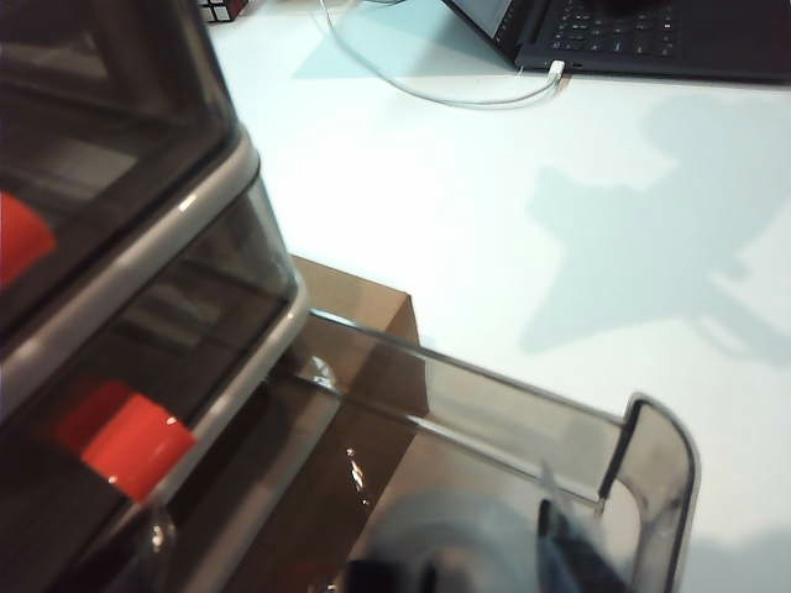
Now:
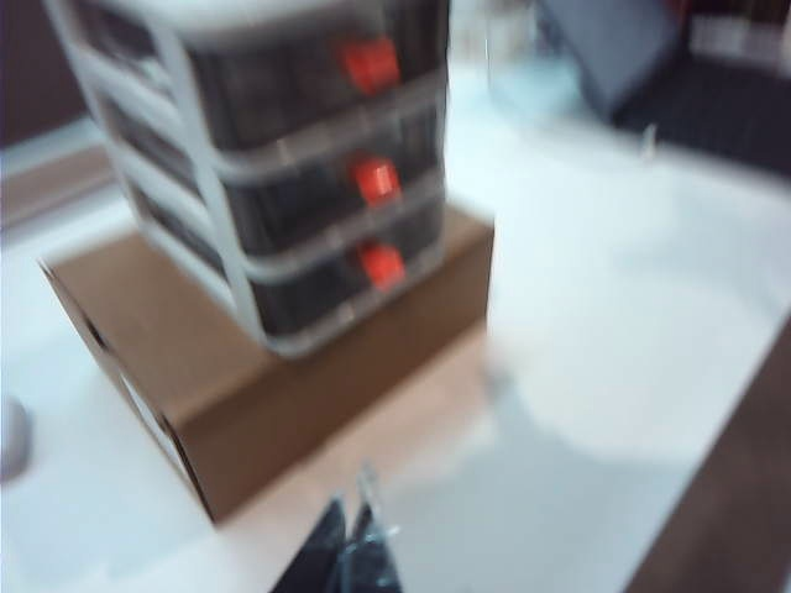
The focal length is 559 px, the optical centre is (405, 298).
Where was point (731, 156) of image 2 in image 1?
[661, 68]
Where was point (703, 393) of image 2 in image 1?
[762, 448]
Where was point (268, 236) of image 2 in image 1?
out of view
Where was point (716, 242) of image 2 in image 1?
[685, 195]
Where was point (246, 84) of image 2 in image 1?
out of view
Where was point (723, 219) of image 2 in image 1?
[680, 158]
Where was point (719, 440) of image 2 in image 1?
out of view
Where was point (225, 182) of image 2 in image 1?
out of view
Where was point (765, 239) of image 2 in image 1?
[740, 173]
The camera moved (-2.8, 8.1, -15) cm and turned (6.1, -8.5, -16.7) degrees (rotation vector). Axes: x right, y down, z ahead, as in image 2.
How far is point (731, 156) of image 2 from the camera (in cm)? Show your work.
Same point in image 1: (661, 68)
Lens distortion: small
Without the rotation = (661, 68) rotated by (-6.1, 8.5, 16.7) degrees = (810, 216)
Shift in x = 810 − 731 = 79 px
Pixels from centre = 810 − 405 = 405 px
Depth = (focal length × move right − pixels from centre × move ahead) / shift = (559 × (-2.8) − 405 × (-15)) / 79 = (-1565.2 − (-6075)) / 79 = 4509.8 / 79 = 57.1 cm
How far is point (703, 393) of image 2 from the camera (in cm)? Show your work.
Same point in image 1: (762, 448)
Lens distortion: small
Without the rotation = (762, 448) rotated by (-6.1, 8.5, 16.7) degrees = (832, 662)
Shift in y = 662 − 393 = 269 px
Pixels from centre = 662 − 298 = 364 px
Depth = (focal length × move down − pixels from centre × move ahead) / shift = (559 × 8.1 − 364 × (-15)) / 269 = (4527.9 − (-5460)) / 269 = 9987.9 / 269 = 37.1 cm
